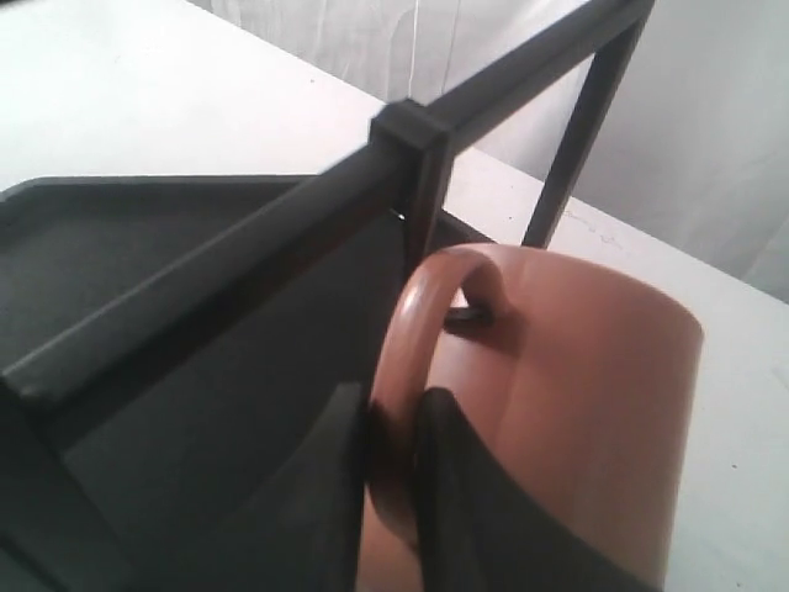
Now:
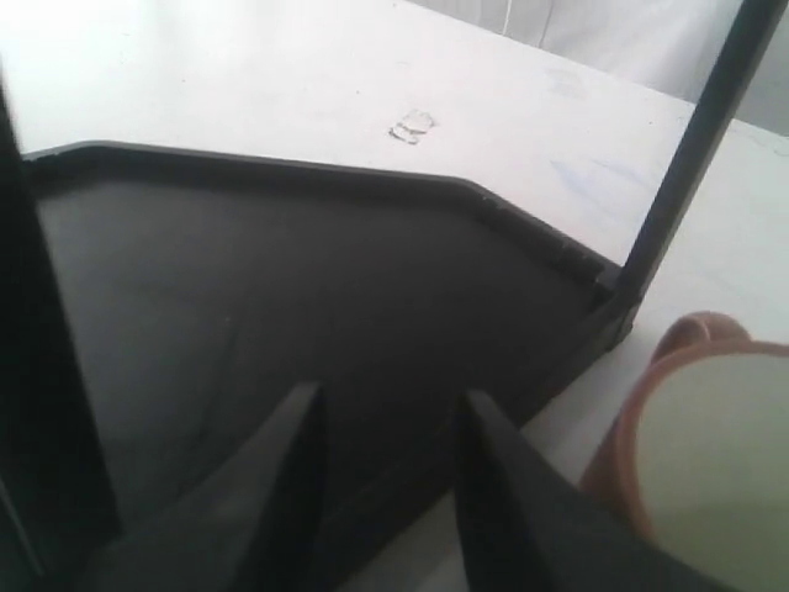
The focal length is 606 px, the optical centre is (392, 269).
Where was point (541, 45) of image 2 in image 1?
hidden
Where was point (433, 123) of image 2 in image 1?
hidden
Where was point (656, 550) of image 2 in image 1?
on the gripper
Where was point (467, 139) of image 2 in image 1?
hidden
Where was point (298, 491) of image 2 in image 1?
on the gripper
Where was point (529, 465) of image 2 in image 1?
on the gripper
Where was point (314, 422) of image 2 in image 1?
on the gripper
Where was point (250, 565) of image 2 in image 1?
on the gripper
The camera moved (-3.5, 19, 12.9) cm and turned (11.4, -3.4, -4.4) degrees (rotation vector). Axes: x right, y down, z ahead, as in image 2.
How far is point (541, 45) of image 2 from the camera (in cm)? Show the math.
In image 1: hidden, so can't triangulate
Depth by eye: about 61.4 cm
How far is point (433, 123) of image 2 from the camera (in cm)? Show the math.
In image 1: hidden, so can't triangulate
Depth by eye: about 41.5 cm
